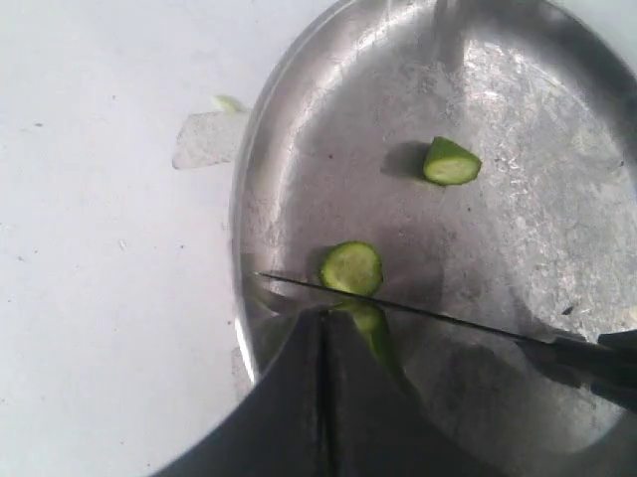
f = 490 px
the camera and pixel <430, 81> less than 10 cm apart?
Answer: No
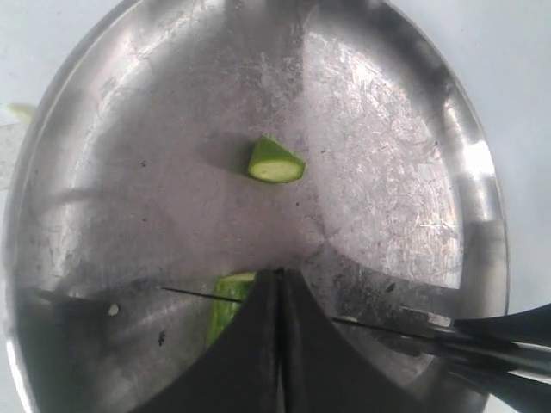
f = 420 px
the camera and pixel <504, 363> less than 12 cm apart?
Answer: No
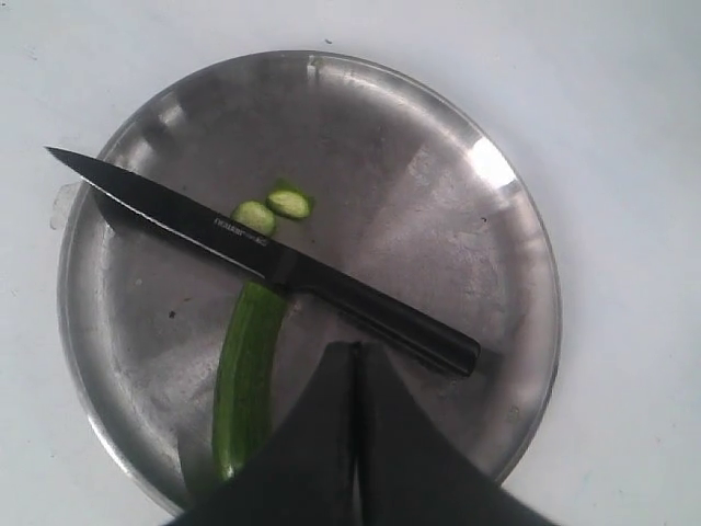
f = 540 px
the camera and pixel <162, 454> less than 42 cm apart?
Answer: Yes
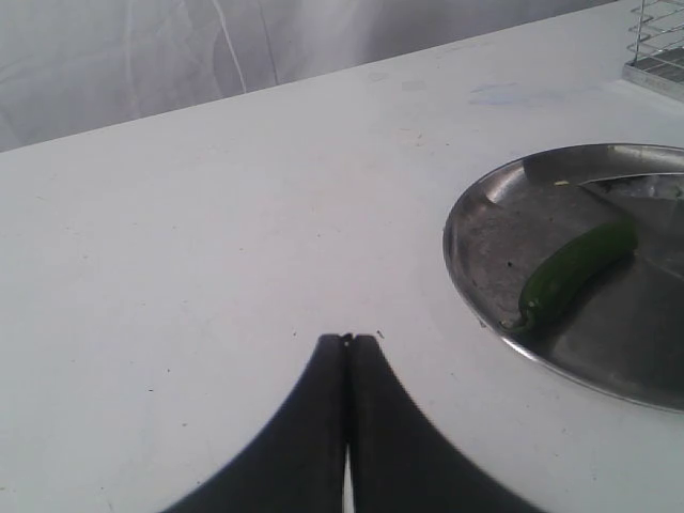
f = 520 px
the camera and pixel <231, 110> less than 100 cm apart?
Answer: Yes
